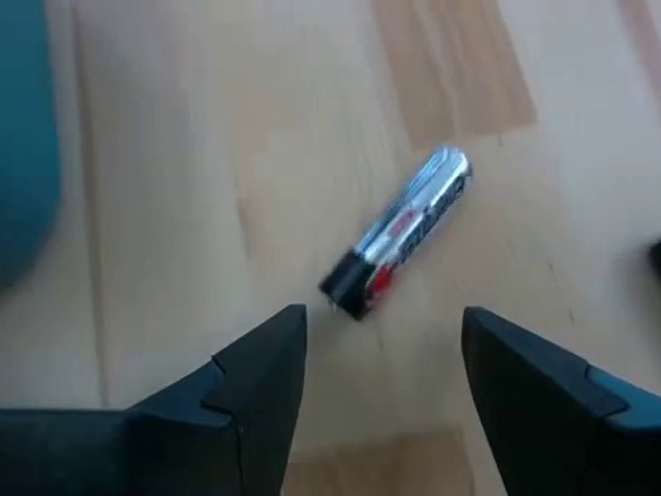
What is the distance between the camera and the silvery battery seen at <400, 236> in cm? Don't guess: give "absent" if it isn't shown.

11.4

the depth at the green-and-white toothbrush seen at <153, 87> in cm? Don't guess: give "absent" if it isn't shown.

absent

